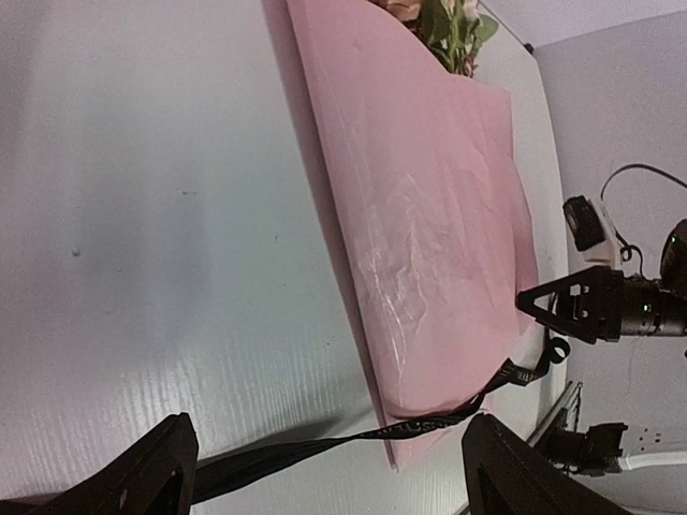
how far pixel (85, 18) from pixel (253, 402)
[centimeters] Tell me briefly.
23 centimeters or so.
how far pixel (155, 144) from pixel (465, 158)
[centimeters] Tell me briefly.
21 centimeters or so.
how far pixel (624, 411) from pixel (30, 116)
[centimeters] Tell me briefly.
95 centimeters or so.
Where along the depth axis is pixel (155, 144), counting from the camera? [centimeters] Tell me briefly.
16 centimeters or so.
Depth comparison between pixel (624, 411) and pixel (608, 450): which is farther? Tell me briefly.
Looks like pixel (624, 411).
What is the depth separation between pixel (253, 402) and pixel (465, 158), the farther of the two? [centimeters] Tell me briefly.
About 6 centimeters.
